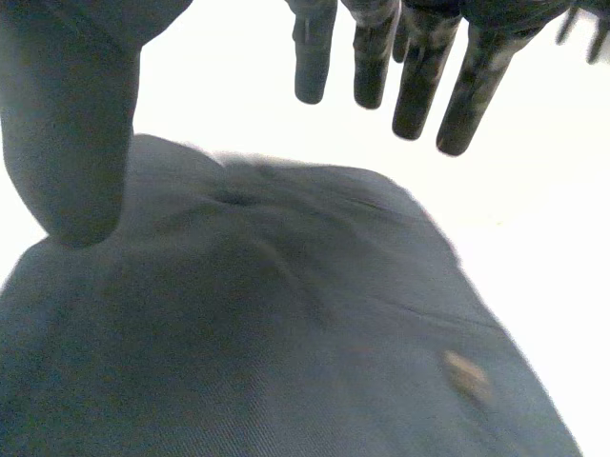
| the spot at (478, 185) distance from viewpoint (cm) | 77 |
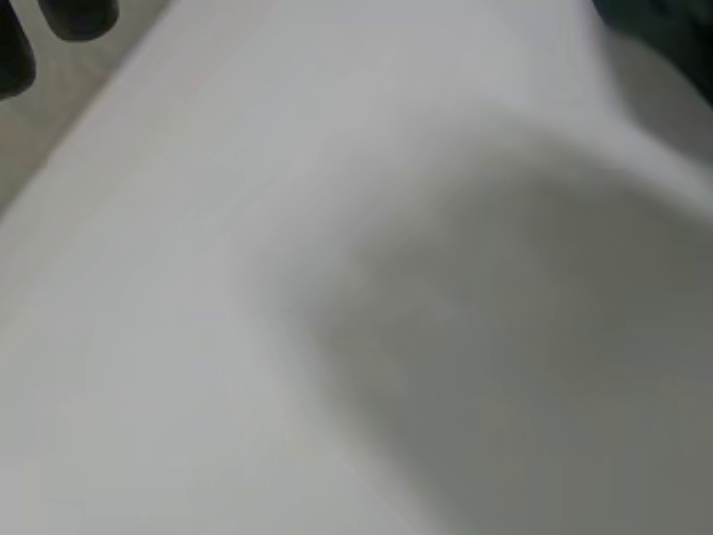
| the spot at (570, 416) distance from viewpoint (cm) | 19 |
